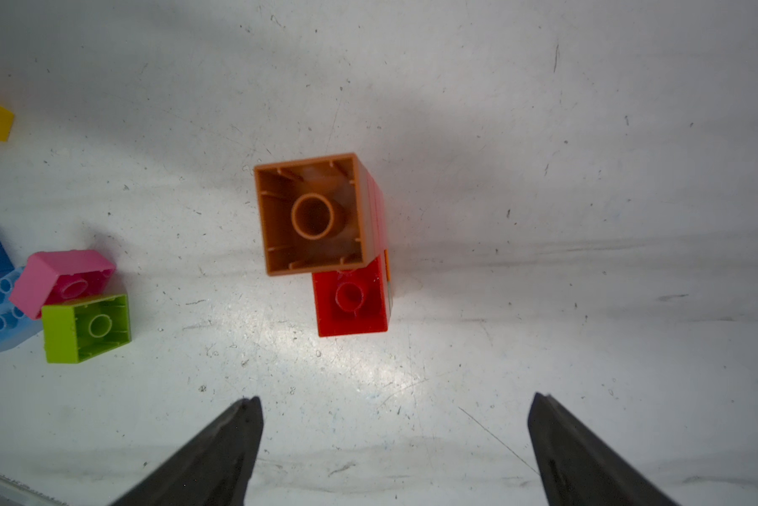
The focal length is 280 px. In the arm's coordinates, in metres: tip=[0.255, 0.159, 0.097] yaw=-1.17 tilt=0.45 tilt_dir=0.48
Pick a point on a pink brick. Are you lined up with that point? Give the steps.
Pink brick: pixel (60, 276)
Where the gripper would land: (400, 337)
Offset right in the picture ≈ -0.195 m
Offset up in the picture ≈ 0.035 m
Picture right, in the arm's axes = (cos(yaw), sin(yaw)) = (cos(-1.17), sin(-1.17)) = (0.390, -0.921)
Picture up, in the arm's axes = (-sin(yaw), cos(yaw)) = (0.921, 0.390)
Move = offset right · picture right + offset up · picture up = -0.195 · (0.390, -0.921) + 0.035 · (0.921, 0.390) = (-0.044, 0.193) m
New position = tip + move = (0.255, 0.159) + (-0.044, 0.193) = (0.211, 0.352) m
Distance to move = √((-0.044)² + 0.193²) = 0.198 m
Lined up (within 0.02 m)? 0.198 ≥ 0.02, so no
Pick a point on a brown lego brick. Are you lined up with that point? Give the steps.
Brown lego brick: pixel (318, 201)
Where the gripper would land: (400, 337)
Offset right in the picture ≈ -0.031 m
Offset up in the picture ≈ 0.068 m
Picture right, in the arm's axes = (cos(yaw), sin(yaw)) = (cos(-1.17), sin(-1.17)) = (0.390, -0.921)
Picture up, in the arm's axes = (-sin(yaw), cos(yaw)) = (0.921, 0.390)
Move = offset right · picture right + offset up · picture up = -0.031 · (0.390, -0.921) + 0.068 · (0.921, 0.390) = (0.051, 0.055) m
New position = tip + move = (0.255, 0.159) + (0.051, 0.055) = (0.306, 0.214) m
Distance to move = √(0.051² + 0.055²) = 0.075 m
Lined up (within 0.02 m)? 0.075 ≥ 0.02, so no
